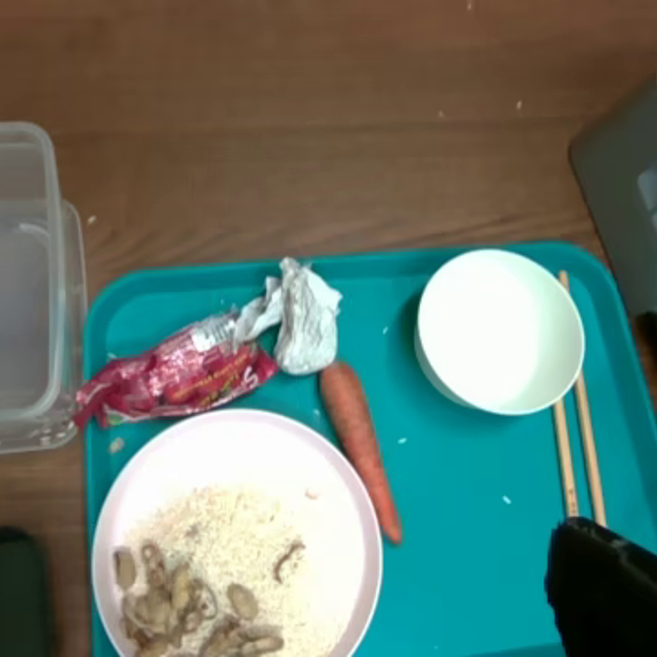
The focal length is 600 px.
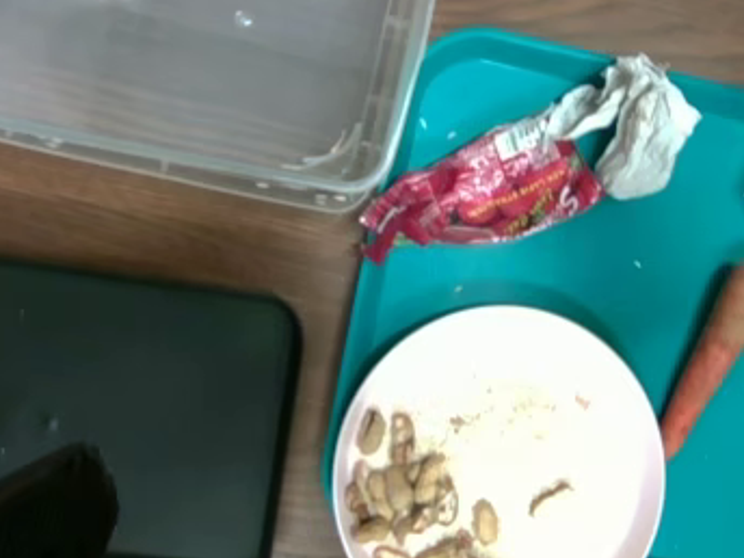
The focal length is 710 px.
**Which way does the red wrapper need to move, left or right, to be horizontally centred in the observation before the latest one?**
right

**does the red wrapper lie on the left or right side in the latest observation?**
right

